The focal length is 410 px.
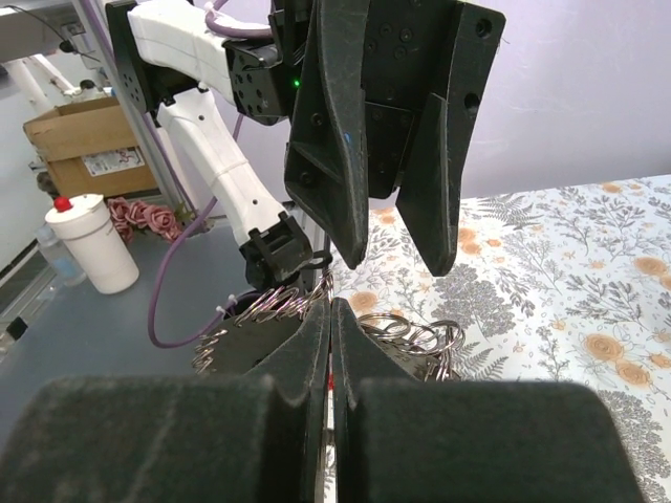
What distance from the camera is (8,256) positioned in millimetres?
2278

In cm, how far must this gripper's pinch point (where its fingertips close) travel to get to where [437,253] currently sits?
5.1

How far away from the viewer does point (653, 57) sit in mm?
684

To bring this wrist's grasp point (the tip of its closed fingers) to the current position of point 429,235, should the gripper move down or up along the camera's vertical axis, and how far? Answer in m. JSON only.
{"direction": "up", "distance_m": 0.028}

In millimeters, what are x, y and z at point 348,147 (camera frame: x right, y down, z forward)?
(5, -43, 163)

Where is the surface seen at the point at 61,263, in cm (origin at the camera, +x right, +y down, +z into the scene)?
(-49.0, 1.3, 72.8)

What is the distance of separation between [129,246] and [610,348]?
2.763 feet

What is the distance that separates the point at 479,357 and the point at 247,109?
0.377 metres

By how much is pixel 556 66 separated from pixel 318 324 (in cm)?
77.9

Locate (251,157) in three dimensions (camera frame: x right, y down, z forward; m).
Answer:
(-0.167, -0.194, 0.811)

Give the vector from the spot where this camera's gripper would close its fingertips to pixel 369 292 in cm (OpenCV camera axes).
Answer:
(5.2, 3.6, 46.7)

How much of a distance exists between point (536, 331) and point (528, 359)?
48 millimetres

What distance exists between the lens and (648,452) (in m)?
0.379

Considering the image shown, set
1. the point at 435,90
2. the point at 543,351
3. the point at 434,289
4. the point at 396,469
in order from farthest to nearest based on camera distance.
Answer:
the point at 434,289 > the point at 543,351 > the point at 435,90 > the point at 396,469

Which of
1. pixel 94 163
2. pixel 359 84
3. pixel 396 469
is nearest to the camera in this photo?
pixel 396 469

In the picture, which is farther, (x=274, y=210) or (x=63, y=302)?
(x=63, y=302)

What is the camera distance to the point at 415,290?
0.604m

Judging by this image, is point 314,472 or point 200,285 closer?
point 314,472

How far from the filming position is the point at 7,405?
555mm

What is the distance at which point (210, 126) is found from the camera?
0.500 meters

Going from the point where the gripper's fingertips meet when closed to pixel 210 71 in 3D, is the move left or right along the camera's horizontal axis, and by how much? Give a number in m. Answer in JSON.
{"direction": "left", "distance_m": 0.112}

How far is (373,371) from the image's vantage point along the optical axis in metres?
0.082

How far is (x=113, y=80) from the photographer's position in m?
0.675

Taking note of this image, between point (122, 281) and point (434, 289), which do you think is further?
point (122, 281)

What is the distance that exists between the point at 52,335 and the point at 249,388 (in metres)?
0.779

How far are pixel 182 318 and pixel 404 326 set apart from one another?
34.2 centimetres

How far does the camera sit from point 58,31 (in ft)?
2.786
